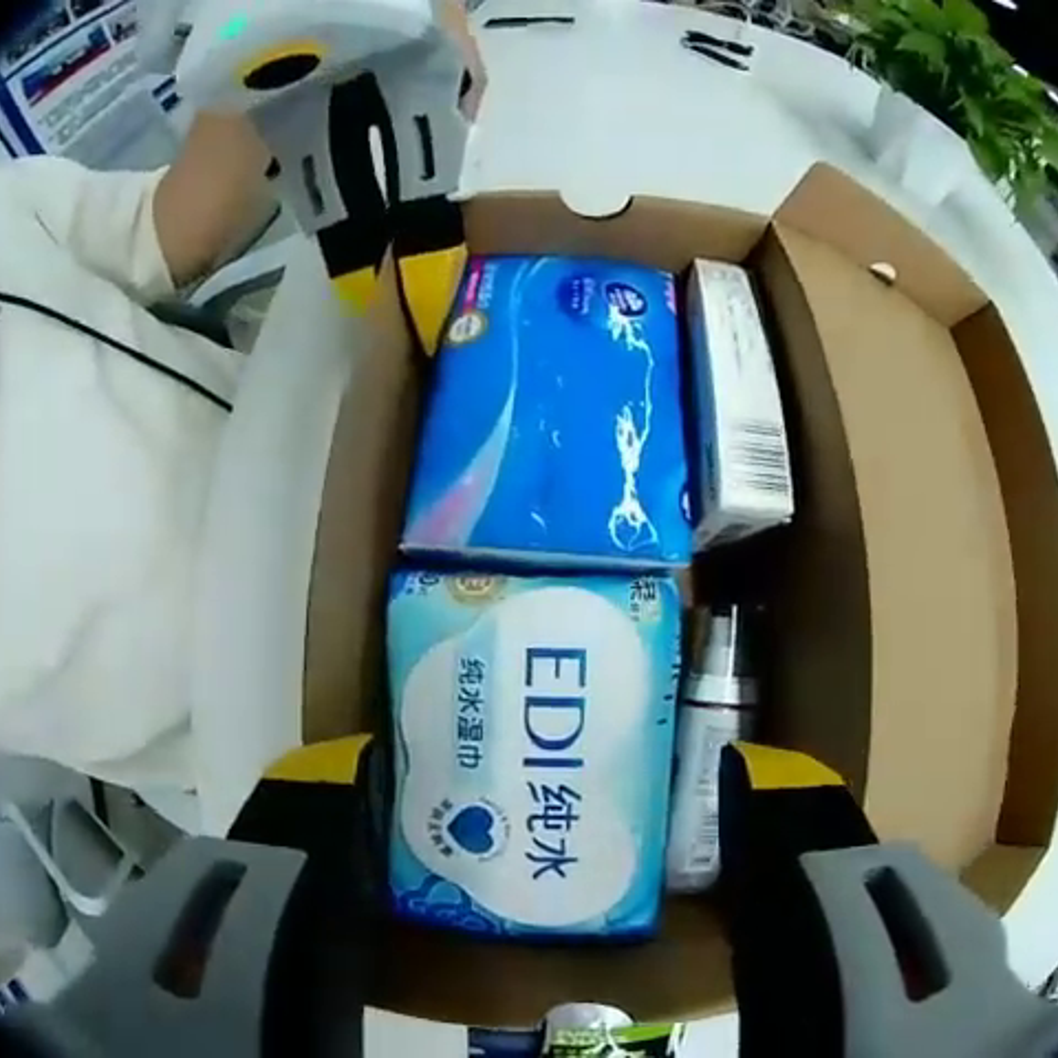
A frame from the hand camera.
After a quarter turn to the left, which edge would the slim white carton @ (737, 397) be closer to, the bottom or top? Top
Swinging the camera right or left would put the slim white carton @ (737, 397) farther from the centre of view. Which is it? Left
